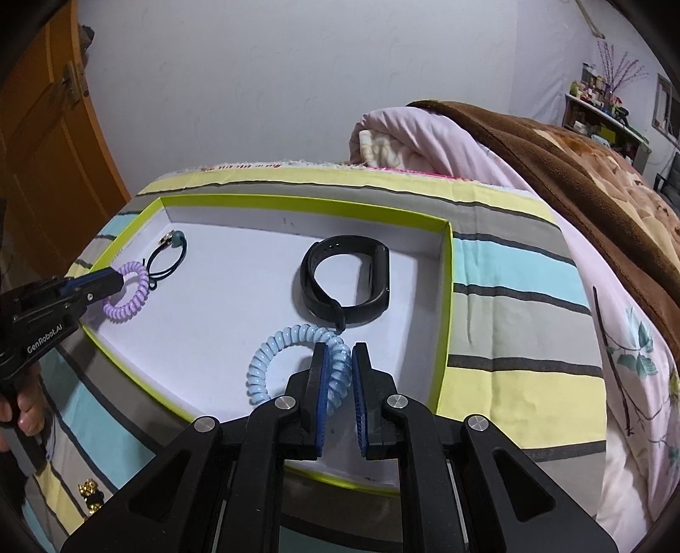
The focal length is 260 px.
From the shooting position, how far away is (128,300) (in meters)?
0.17

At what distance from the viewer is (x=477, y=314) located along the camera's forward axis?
5.70 inches

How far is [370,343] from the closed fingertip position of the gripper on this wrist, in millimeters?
21

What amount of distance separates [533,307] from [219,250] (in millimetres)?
241

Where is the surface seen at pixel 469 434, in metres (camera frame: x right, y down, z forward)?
(0.037, 0.041, 0.058)

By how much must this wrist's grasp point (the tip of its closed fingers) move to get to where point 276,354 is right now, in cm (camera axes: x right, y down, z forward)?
(-3.5, 0.2, 0.9)

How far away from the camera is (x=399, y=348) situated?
13.7 centimetres

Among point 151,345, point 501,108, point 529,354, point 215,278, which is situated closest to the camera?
point 529,354

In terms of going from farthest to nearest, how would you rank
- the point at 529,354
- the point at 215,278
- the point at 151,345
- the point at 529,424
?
1. the point at 215,278
2. the point at 151,345
3. the point at 529,354
4. the point at 529,424

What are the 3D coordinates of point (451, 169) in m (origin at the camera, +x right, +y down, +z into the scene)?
(0.178, -0.183, 0.353)

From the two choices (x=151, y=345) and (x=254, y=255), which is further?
(x=254, y=255)

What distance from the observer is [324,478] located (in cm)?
7.3

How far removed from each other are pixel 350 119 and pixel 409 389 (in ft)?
4.07

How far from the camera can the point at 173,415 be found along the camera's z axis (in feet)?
0.38

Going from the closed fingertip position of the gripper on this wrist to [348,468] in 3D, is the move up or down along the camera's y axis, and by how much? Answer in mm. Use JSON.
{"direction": "down", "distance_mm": 47}

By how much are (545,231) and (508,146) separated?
27.2cm

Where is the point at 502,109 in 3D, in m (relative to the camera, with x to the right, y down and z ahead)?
(1.009, -1.077, 1.088)

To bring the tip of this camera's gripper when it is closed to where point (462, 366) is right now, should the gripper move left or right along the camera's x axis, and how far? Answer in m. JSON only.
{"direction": "right", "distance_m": 0.066}

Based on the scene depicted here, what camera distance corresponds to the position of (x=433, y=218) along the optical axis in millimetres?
156

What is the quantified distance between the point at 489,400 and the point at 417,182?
211 millimetres

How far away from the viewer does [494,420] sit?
103 millimetres

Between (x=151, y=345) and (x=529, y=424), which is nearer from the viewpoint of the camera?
(x=529, y=424)

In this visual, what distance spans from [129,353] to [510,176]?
19.22 inches

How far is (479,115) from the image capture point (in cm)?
39.5

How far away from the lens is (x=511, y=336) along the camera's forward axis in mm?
130

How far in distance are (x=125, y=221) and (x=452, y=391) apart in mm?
419

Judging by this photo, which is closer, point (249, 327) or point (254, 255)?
point (249, 327)
